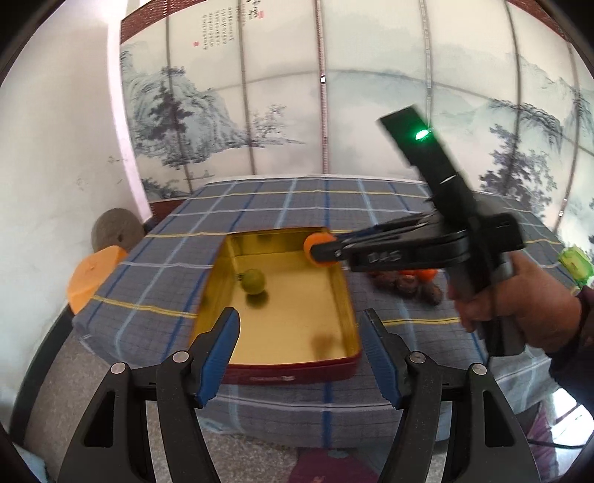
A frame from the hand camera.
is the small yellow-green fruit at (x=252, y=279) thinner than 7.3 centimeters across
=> Yes
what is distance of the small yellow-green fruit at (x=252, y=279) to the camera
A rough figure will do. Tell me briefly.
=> Maybe 31 centimeters.
